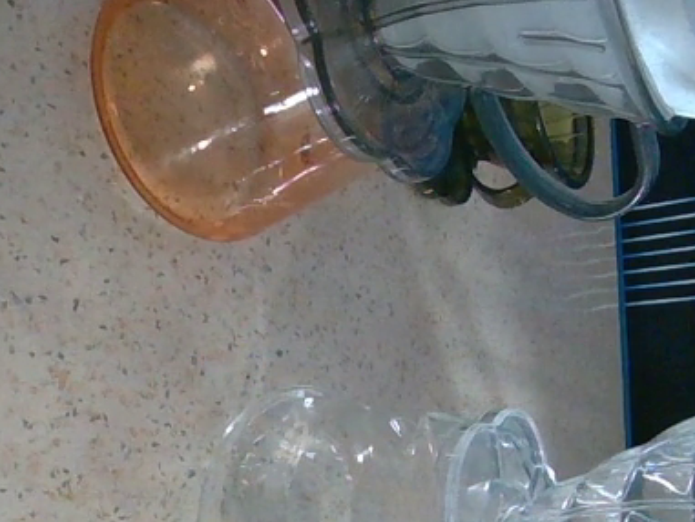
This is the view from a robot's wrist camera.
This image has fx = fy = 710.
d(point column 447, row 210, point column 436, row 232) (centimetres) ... 2.3
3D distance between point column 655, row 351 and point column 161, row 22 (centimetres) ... 70.9
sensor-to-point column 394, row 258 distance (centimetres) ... 39.8
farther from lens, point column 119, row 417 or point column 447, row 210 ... point column 447, row 210
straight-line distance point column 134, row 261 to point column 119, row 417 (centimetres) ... 5.5
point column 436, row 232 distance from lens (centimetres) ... 44.5
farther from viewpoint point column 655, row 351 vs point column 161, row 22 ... point column 655, row 351
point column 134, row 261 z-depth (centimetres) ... 24.5
